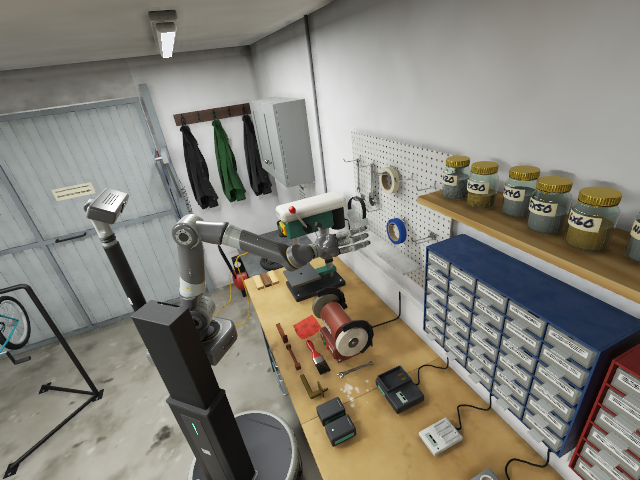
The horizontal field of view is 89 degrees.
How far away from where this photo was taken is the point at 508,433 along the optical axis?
3.791 feet

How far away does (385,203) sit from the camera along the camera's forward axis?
4.936ft

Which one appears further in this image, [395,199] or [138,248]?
[138,248]

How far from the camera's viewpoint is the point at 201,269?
4.136 feet

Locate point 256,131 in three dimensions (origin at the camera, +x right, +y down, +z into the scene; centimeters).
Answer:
(-52.0, -88.8, 267.8)

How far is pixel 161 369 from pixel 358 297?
107.3 cm

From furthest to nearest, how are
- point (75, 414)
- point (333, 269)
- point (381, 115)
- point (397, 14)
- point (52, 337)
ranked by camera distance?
point (52, 337) > point (75, 414) > point (333, 269) > point (381, 115) > point (397, 14)

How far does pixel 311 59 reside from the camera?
5.999ft

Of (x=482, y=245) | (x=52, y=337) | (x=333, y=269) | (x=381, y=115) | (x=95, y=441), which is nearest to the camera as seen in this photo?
(x=482, y=245)

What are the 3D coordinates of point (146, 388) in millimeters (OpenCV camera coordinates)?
(-1390, 1190, 2620)

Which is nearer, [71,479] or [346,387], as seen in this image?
[346,387]

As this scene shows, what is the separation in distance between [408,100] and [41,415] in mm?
3353

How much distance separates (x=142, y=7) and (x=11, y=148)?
2.313m

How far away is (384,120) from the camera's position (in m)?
1.369

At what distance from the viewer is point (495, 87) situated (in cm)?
86.5

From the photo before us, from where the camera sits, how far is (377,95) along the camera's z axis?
1.365 meters

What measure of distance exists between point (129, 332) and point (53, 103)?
2120mm

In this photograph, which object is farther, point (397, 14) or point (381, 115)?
point (381, 115)

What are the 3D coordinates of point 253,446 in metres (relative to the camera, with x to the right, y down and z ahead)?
(-0.375, 1.164, 1.844)

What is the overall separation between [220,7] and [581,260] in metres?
1.473

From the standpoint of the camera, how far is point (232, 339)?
1.432 metres

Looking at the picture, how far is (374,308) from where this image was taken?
1822mm

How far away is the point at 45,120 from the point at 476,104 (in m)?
3.145
